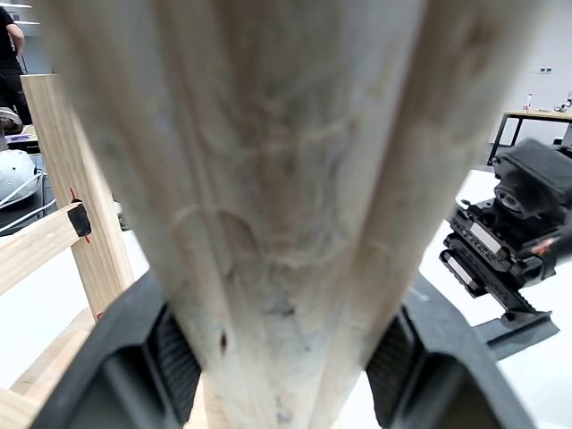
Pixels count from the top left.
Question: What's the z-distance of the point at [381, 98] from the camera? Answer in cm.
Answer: 3.8cm

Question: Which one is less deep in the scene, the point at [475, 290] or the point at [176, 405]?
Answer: The point at [176, 405]

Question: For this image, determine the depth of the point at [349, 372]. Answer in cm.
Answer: 6.8cm

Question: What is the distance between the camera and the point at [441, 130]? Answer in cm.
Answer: 4.0cm

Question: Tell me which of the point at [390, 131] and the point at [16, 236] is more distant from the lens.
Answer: The point at [16, 236]

